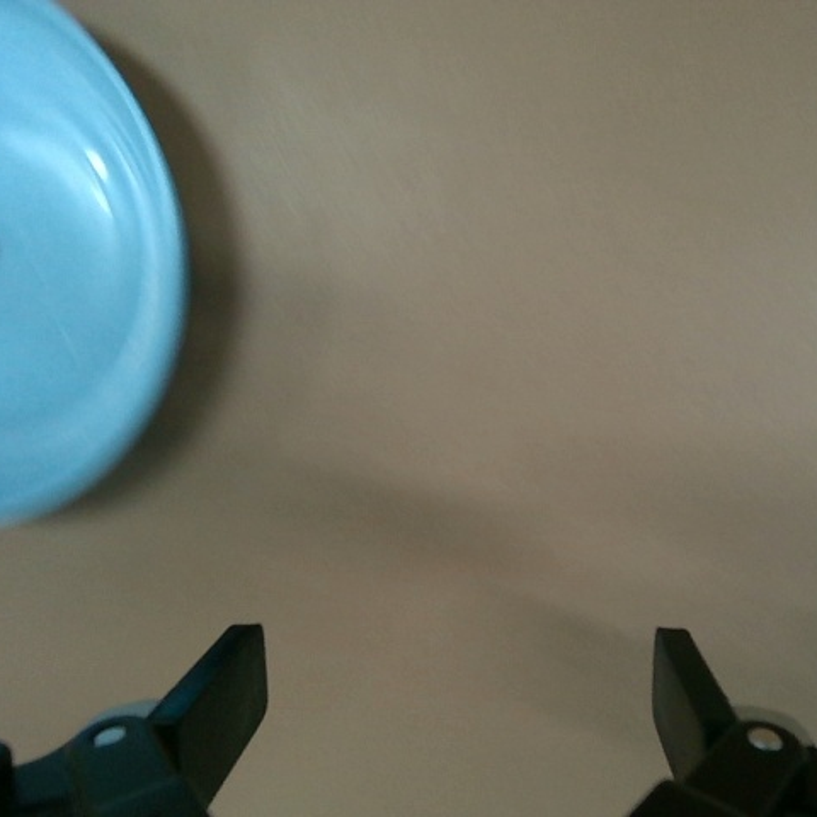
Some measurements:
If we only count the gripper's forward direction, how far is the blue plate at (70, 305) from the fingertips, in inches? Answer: 3.8
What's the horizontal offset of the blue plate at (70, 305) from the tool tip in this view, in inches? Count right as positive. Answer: -6.1
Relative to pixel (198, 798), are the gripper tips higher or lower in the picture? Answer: higher
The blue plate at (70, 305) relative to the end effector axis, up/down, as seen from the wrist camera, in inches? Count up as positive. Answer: 3.8
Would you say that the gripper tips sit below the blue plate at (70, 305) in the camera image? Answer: yes
